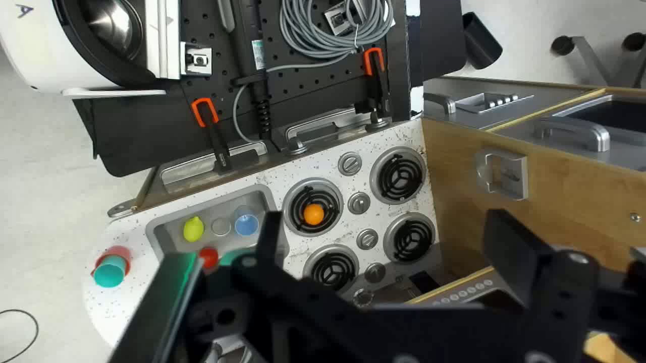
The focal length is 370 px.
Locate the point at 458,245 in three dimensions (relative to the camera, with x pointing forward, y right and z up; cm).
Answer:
(81.3, 29.9, -13.9)

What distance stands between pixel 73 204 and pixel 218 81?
3.135ft

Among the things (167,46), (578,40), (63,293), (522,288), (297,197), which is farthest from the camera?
(578,40)

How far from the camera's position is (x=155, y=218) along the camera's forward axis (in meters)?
0.713

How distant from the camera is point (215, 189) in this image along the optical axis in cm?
73.1

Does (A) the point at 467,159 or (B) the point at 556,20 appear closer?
(A) the point at 467,159

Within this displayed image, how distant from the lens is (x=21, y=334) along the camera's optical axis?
127.1 centimetres

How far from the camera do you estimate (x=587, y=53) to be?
57.25 inches

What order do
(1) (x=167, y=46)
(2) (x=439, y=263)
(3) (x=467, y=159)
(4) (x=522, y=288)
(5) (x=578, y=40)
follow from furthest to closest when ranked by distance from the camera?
(5) (x=578, y=40), (2) (x=439, y=263), (3) (x=467, y=159), (1) (x=167, y=46), (4) (x=522, y=288)

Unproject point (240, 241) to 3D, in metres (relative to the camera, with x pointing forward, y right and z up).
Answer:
(0.841, -0.186, -0.134)

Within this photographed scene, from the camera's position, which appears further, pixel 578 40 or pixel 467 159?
pixel 578 40

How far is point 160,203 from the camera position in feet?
2.371

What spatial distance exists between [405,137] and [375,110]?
213mm

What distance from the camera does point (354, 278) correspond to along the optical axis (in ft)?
2.884

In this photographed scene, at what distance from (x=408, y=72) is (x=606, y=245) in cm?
35.8

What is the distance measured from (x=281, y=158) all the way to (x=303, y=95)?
24.1cm

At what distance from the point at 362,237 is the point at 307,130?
28.0 cm

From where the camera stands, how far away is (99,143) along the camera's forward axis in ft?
1.707

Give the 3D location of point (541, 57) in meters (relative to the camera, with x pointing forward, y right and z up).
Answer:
(1.499, 0.886, 0.507)

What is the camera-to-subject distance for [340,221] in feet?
2.701

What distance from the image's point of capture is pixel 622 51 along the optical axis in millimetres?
1596

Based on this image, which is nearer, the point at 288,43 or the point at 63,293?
the point at 288,43

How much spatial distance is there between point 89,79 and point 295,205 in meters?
0.433
